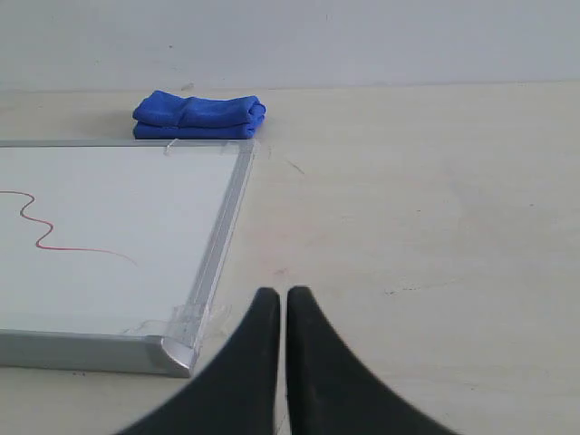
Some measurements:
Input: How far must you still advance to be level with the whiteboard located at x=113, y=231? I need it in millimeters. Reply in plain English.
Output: The approach depth from the fingertips to the whiteboard is about 285 millimeters.
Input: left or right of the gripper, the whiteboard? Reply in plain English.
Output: In this image, the whiteboard sits on the gripper's left.
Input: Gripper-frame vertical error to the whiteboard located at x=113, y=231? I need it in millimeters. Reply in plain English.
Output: The up/down offset of the whiteboard located at x=113, y=231 from the tool axis, in the gripper's own frame, is 104 millimeters down.
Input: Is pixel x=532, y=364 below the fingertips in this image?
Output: Yes.
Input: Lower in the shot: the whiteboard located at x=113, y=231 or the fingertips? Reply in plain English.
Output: In the shot, the fingertips appear lower than the whiteboard located at x=113, y=231.
